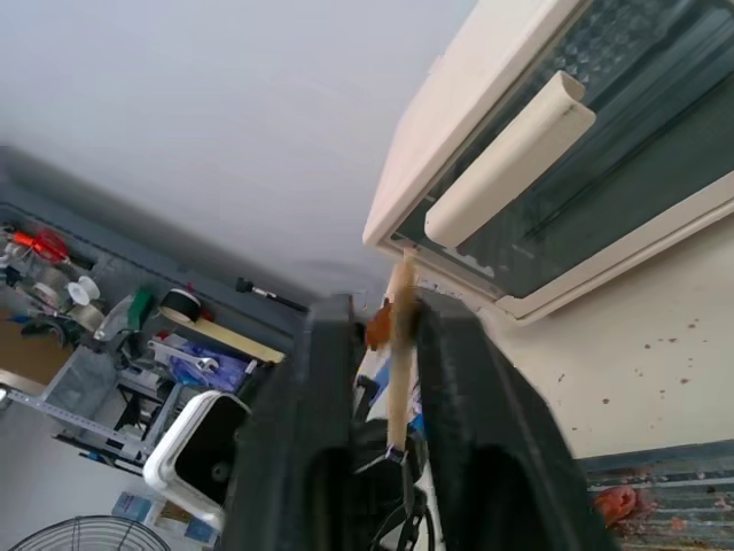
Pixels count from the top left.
Input: Tell which is farther away: the spot at 568,335 or the spot at 600,187.
Output: The spot at 568,335
Input: How far is the spot at 336,359 from where the picture was taken?
Output: 0.072 metres
Input: Depth estimate for the spot at 623,361, please.
Output: 0.321 metres
Input: What depth does the camera see the spot at 637,402 at?
Output: 0.295 metres
Input: Compare the depth of the spot at 600,241 and the spot at 665,533; which is closer to the camera?
Output: The spot at 665,533
